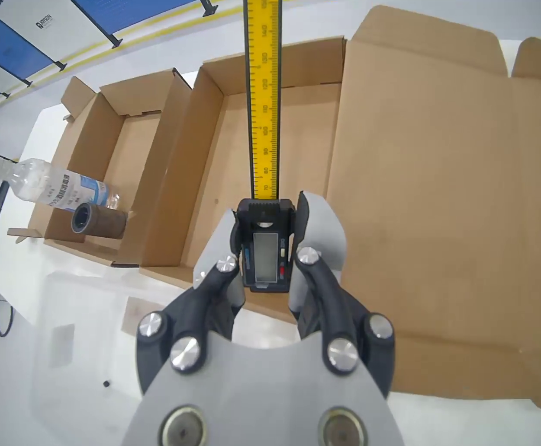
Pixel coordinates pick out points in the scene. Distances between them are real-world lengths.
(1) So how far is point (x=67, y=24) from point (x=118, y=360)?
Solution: 161.7 inches.
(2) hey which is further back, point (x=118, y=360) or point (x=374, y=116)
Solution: Point (x=118, y=360).
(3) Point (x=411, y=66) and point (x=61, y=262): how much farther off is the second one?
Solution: 7.8 inches.
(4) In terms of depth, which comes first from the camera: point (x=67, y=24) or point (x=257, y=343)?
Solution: Point (x=257, y=343).
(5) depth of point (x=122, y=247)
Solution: 10.9 inches.
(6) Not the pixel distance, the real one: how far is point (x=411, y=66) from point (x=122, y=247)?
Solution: 16.6 inches.
